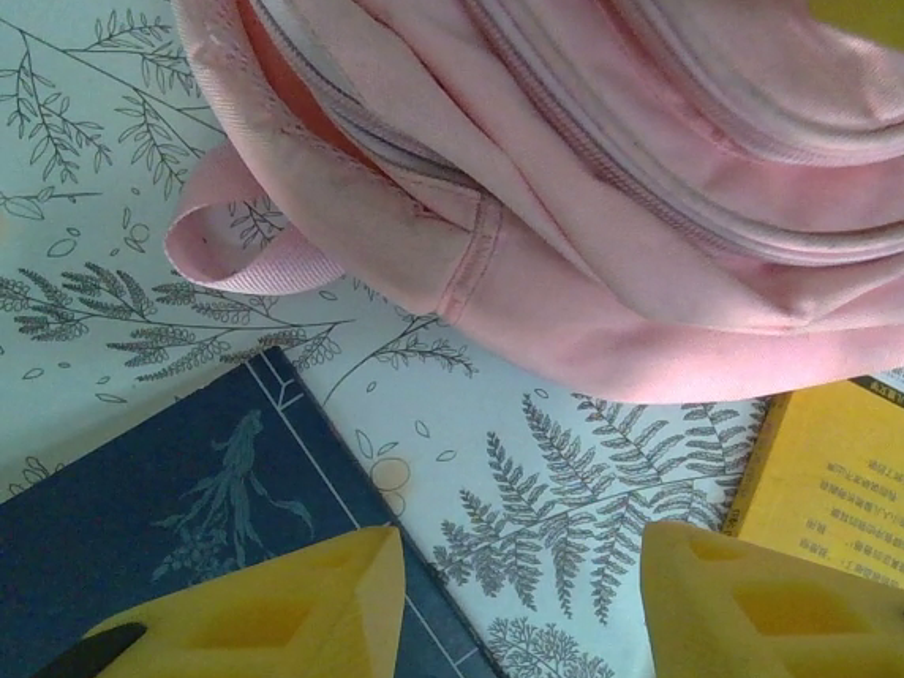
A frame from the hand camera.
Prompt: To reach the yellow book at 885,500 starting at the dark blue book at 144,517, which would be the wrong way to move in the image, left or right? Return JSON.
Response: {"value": "left"}

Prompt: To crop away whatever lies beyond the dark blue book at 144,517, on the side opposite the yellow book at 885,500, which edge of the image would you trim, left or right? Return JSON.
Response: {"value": "left"}

